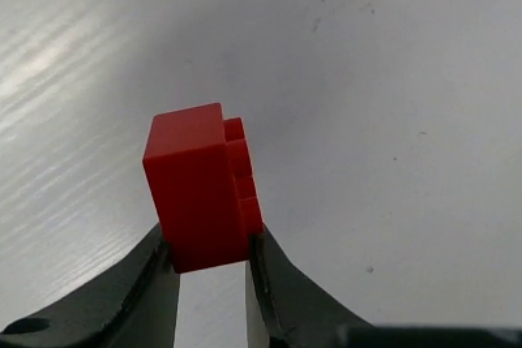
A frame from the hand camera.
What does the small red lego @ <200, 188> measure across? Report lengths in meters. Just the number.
0.025
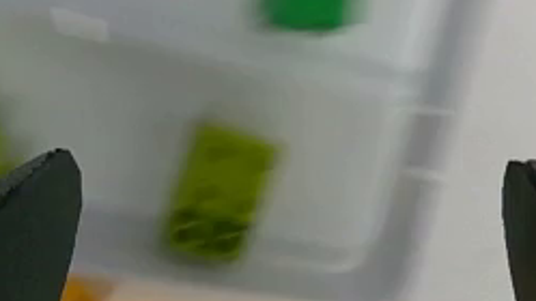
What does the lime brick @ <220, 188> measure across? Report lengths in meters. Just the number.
0.032
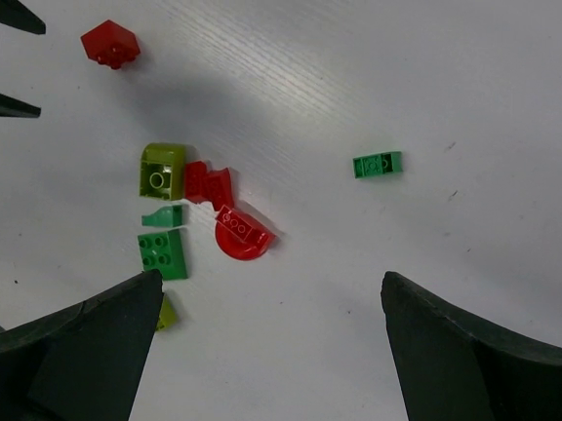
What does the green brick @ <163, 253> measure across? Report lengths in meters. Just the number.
0.036
